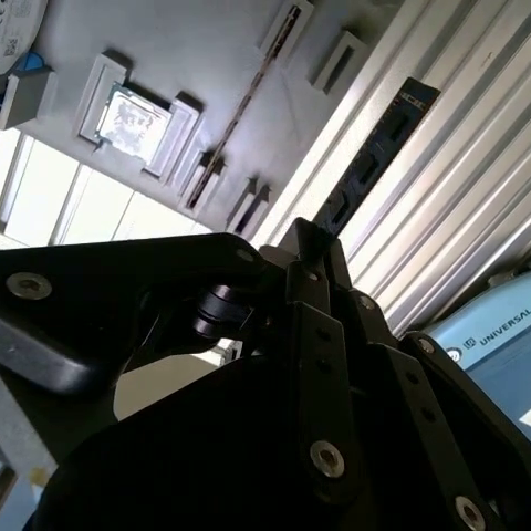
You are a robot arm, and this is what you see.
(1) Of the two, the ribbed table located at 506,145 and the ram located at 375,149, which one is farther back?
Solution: The ribbed table.
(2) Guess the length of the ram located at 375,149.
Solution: Around 5.4 centimetres.
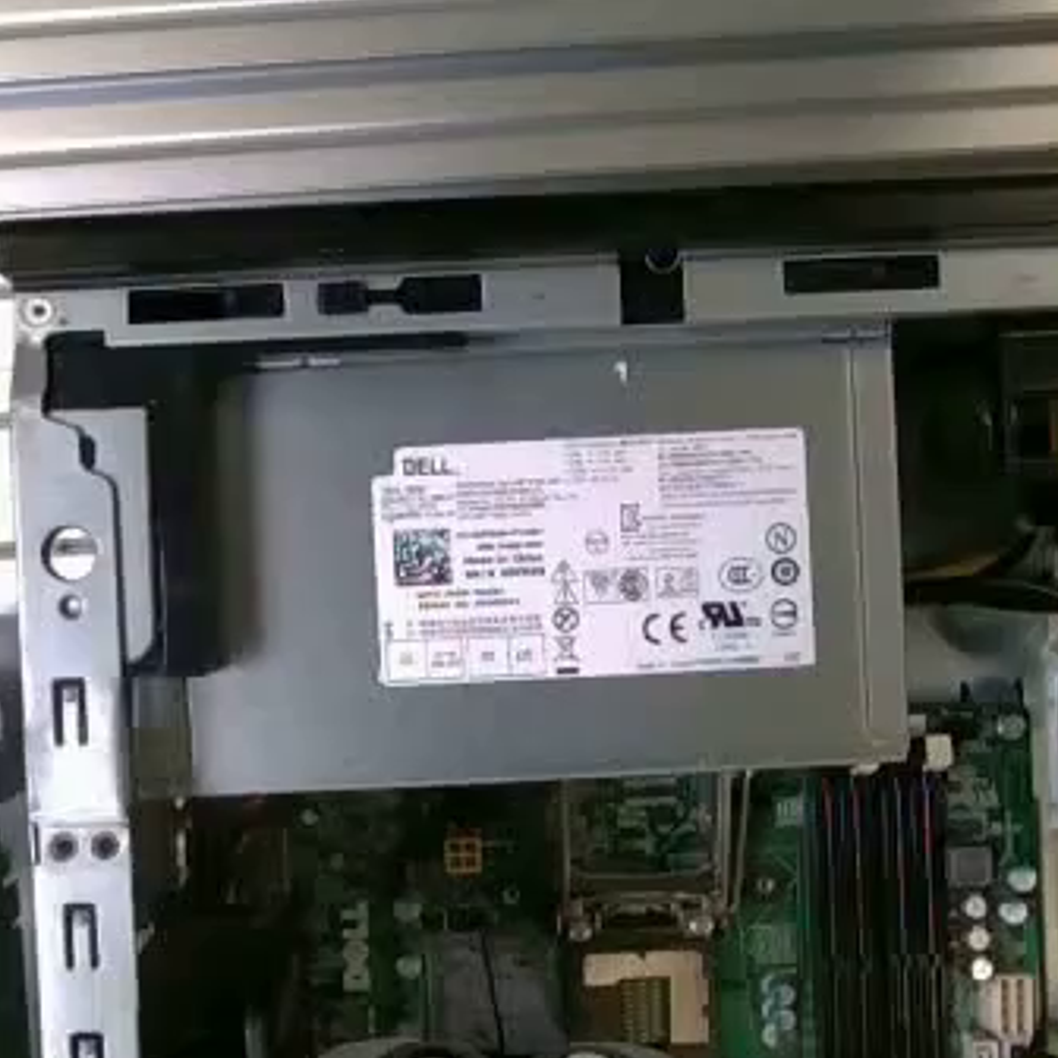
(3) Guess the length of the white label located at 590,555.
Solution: Around 7.7 centimetres.
